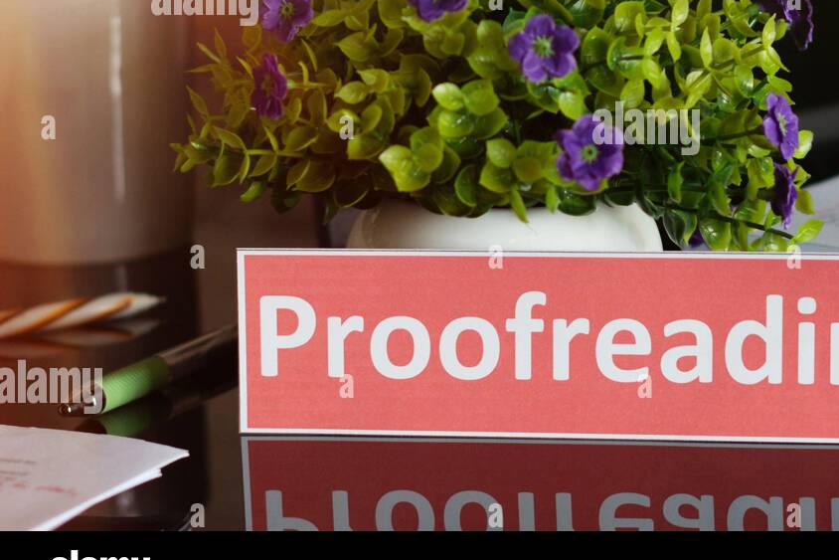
From where this photo was taken, how far away is the green pen at [151, 373]? Measure in centimeters.
Answer:
It's about 61.3 centimetres away.
What's the depth to the red sign at [605, 343]? Measure in centimeters.
Answer:
Roughly 56.9 centimetres.
Can you tell how far the white ceramic pot is from the camera? Measure in centimeters.
Answer:
It's roughly 57.5 centimetres from the lens.
Could you estimate how far the spot at pixel [467, 284] is from the camera? Measure in centimeters.
Answer:
57.1 centimetres from the camera.
Could you estimate how far the artificial flower arrangement is from the camera? Measure in centimeters.
Answer:
Estimated at 55.8 centimetres.
How far away from the viewer does the spot at pixel [467, 224] sit? Measure in centimeters.
Answer:
57.6 centimetres from the camera.
How far is the spot at pixel [268, 424] from me, looking through this camera? Measure in centimeters.
Answer:
Roughly 57.8 centimetres from the viewpoint.
